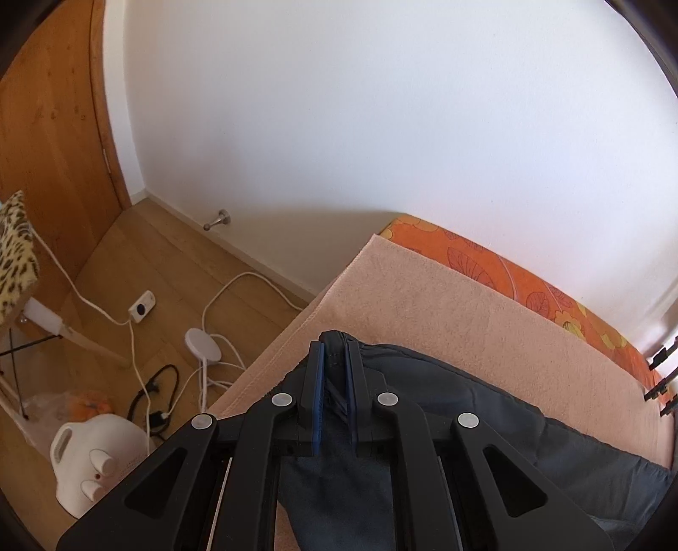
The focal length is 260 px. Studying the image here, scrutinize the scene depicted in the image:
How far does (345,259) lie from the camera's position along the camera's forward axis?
1.679ft

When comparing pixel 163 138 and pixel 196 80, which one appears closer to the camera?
pixel 196 80

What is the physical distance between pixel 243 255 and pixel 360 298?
1.871 feet

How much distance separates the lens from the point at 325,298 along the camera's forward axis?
24.2cm

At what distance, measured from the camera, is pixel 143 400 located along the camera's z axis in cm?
42.5

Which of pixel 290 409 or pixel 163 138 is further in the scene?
pixel 163 138

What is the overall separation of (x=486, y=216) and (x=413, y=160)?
0.405ft

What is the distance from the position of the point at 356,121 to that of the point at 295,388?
357 mm

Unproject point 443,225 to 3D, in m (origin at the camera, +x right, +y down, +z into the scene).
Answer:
(0.157, -0.080, 0.348)

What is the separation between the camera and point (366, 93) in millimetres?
283

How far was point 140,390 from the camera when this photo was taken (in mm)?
440

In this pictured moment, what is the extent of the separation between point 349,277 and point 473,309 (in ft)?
0.440

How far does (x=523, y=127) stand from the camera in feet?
0.647

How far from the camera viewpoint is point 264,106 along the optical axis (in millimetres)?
380

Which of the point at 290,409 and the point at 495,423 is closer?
the point at 290,409

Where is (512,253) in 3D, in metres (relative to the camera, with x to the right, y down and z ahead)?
(0.249, -0.039, 0.302)

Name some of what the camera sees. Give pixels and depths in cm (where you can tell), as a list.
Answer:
- leopard-print chair (15, 254)
- white heater (93, 457)
- pink blanket (466, 305): 24.5 cm

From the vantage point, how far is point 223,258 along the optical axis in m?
0.740
